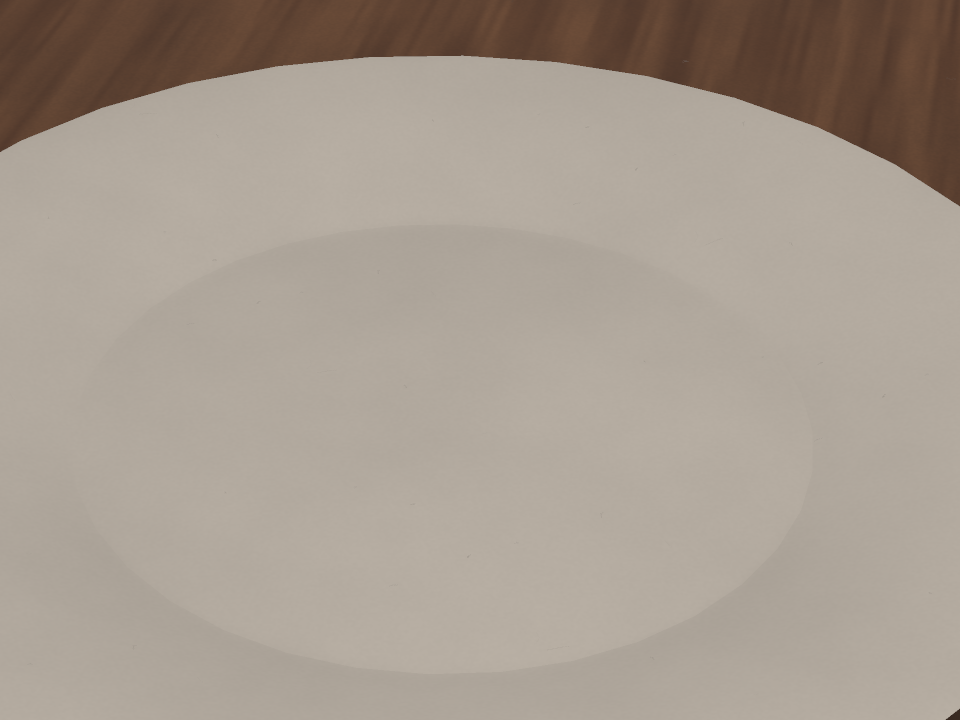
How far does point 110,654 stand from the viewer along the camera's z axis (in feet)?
1.201

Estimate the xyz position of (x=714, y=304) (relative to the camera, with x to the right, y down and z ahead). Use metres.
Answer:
(0.045, -0.011, 0.460)

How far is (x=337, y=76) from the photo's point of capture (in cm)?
50.8

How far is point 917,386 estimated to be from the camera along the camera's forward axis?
0.428 metres

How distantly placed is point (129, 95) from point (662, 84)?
0.394 feet

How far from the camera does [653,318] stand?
1.494 feet

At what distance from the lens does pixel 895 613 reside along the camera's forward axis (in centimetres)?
37.5

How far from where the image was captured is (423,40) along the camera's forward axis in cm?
55.5

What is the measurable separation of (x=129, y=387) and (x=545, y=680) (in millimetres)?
108

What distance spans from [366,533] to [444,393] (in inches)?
1.67

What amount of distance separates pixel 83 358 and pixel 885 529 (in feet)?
0.495

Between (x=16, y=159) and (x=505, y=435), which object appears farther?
(x=16, y=159)

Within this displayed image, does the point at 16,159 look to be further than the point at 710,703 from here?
Yes

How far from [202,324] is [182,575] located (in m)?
0.073

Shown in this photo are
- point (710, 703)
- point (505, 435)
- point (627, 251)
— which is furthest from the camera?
point (627, 251)

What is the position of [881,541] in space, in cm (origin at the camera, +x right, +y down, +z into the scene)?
(6.7, 3.0, 39.3)

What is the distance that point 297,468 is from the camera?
1.363ft

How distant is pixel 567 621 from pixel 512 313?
0.291ft

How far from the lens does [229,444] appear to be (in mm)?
421

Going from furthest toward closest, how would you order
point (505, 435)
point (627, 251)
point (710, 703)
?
point (627, 251), point (505, 435), point (710, 703)

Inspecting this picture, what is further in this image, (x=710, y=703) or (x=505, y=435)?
(x=505, y=435)

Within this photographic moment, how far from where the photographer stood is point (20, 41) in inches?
21.69

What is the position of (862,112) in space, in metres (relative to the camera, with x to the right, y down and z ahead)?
(0.086, -0.055, 0.531)
